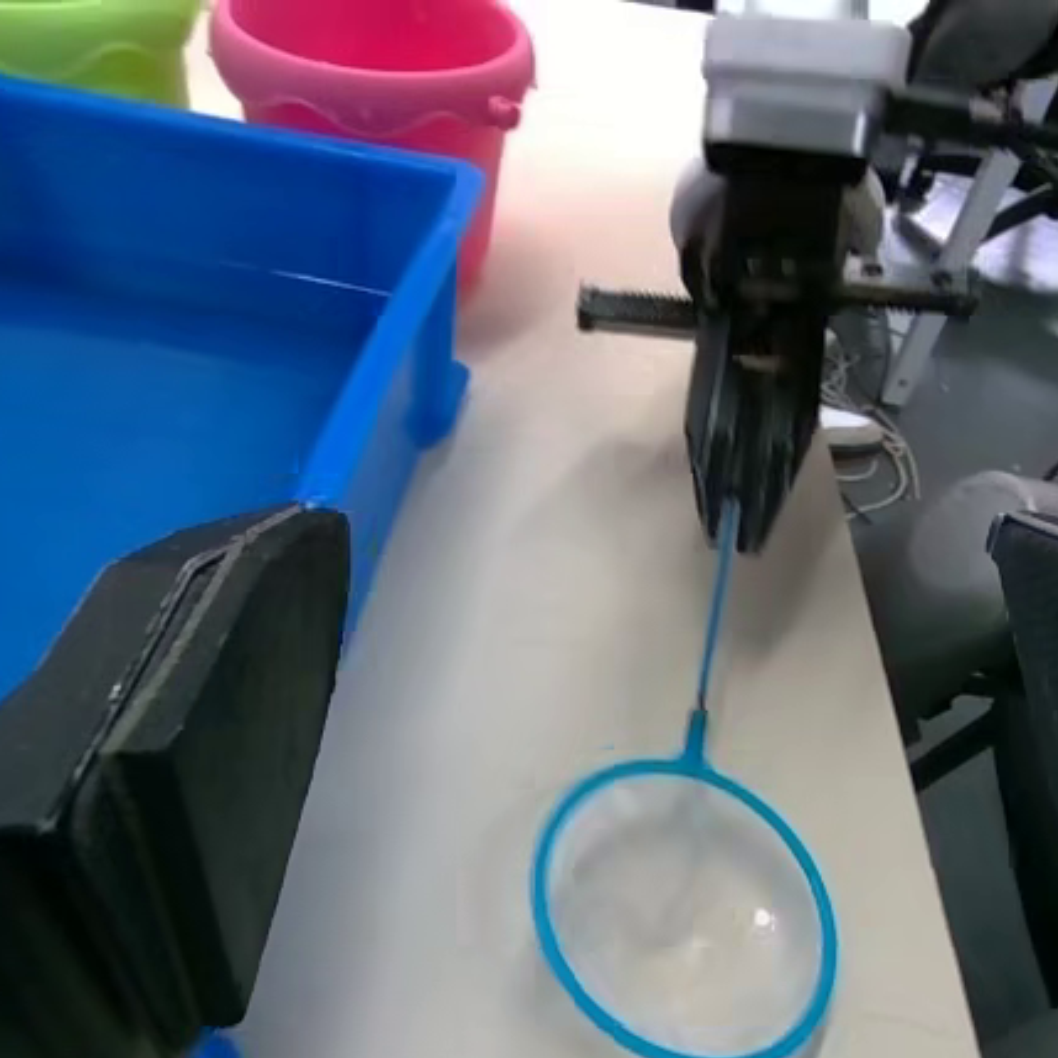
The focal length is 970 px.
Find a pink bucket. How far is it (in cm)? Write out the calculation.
Location: (376, 97)
Endpoints: (222, 76), (501, 150)
Apparent span = sqrt((501 - 222)^2 + (150 - 76)^2) = 289 px
Real span: about 9.3 cm
Depth = focal length * real span / apparent span = 970 * 9.3 / 289 = 31.2 cm
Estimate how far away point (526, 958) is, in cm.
20.1
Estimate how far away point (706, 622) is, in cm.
26.9
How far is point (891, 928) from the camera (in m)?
0.217
